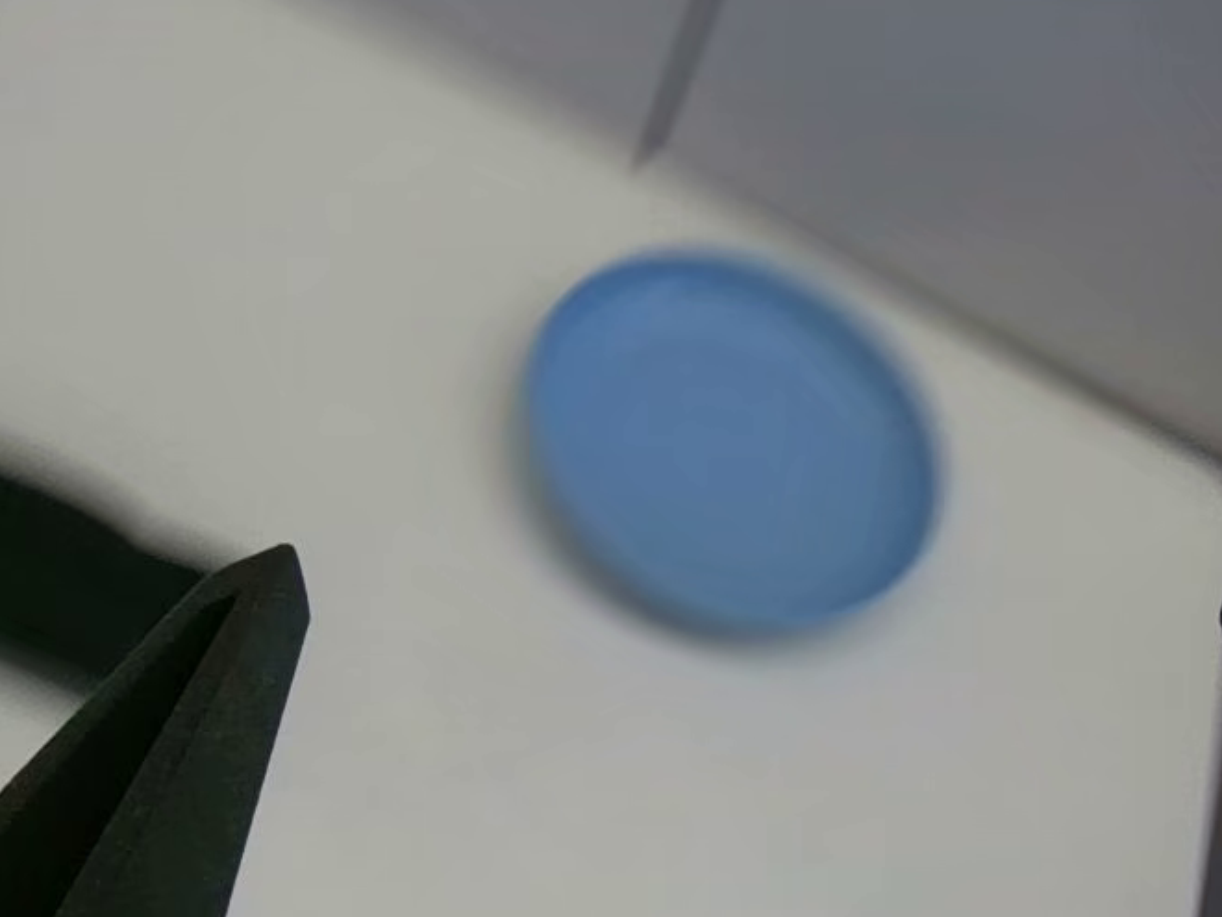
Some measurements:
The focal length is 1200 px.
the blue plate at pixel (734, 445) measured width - 199 mm.
